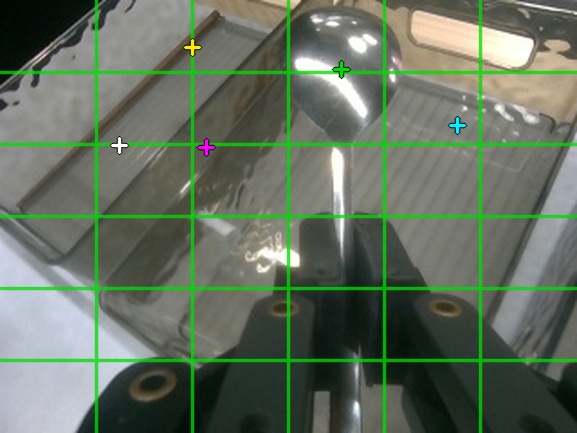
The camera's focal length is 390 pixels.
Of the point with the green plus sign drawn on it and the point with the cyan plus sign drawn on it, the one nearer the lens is the point with the green plus sign drawn on it.
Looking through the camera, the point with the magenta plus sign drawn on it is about 239 millimetres away.
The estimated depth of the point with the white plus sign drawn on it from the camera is 334 millimetres.
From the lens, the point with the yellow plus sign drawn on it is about 378 millimetres away.
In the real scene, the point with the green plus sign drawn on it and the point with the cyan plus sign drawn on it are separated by 219 millimetres, point to point.
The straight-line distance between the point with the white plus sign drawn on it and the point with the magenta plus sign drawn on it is 133 millimetres.
